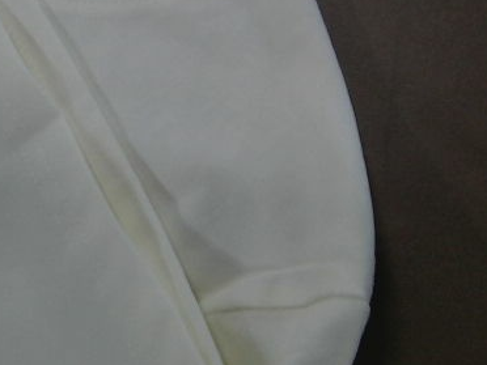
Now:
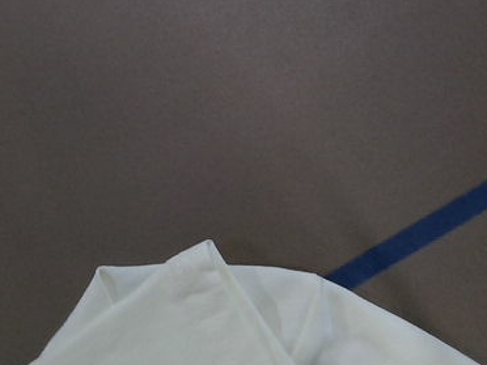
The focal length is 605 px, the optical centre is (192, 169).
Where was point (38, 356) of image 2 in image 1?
out of view
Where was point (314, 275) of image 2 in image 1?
out of view
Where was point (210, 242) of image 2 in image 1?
out of view
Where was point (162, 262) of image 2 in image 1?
out of view
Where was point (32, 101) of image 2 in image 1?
out of view
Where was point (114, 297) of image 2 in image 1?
out of view
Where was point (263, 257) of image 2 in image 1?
out of view
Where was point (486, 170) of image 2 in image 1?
out of view
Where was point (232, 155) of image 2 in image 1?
out of view
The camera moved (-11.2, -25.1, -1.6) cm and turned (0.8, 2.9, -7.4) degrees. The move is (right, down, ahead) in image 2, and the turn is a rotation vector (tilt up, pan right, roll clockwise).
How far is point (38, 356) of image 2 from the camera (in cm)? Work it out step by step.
Match in image 1: out of view, so can't triangulate
Estimated depth ≈ 26.4 cm
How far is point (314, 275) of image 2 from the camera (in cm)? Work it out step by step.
Match in image 1: out of view, so can't triangulate
Estimated depth ≈ 24.7 cm
